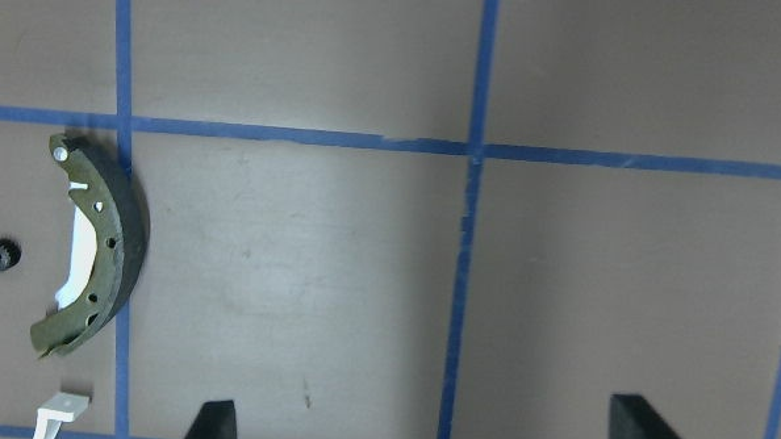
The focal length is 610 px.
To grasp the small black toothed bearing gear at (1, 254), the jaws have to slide left.
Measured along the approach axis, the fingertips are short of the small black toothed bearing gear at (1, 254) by 10 in.
